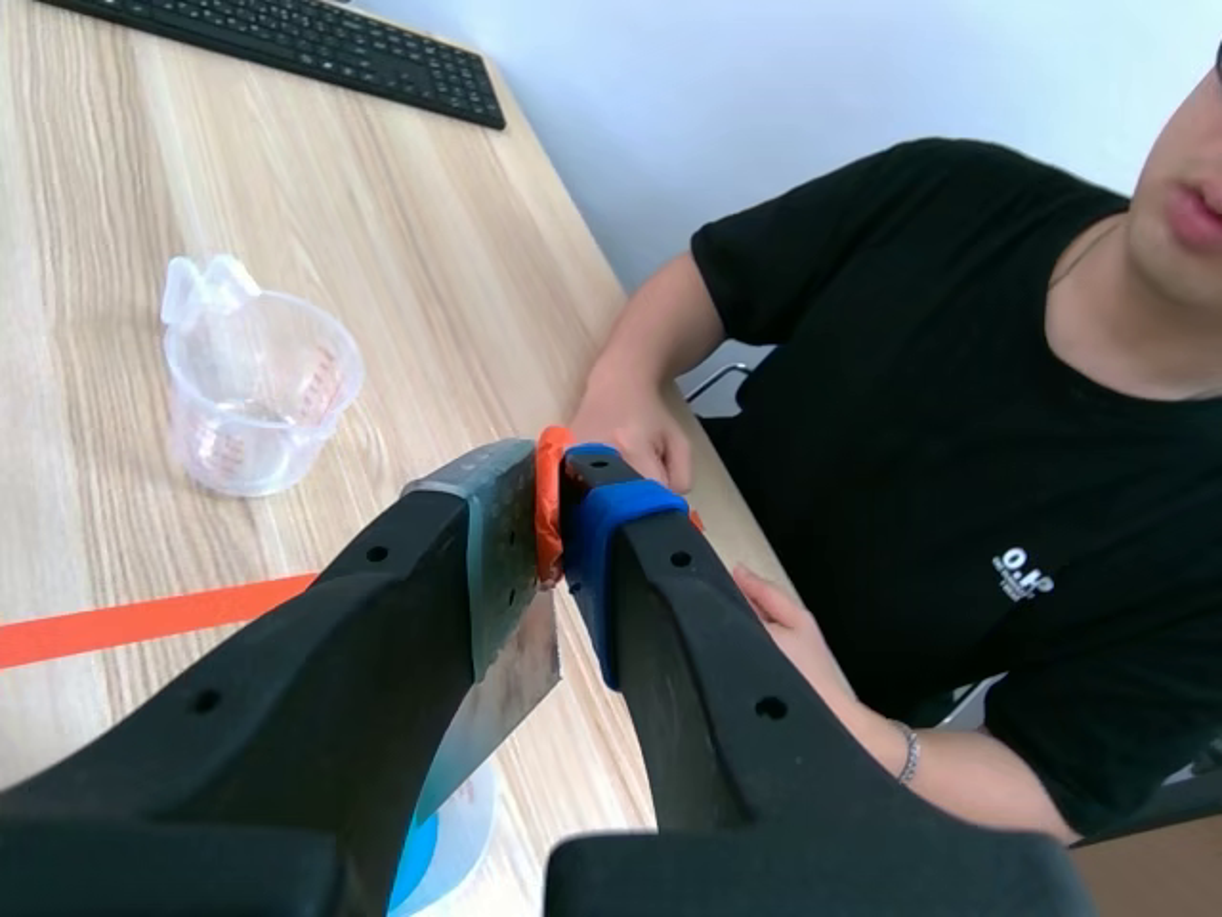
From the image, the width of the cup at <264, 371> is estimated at 8.9 centimeters.
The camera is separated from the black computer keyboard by 70.6 centimeters.
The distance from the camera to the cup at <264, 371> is 43.7 centimeters.
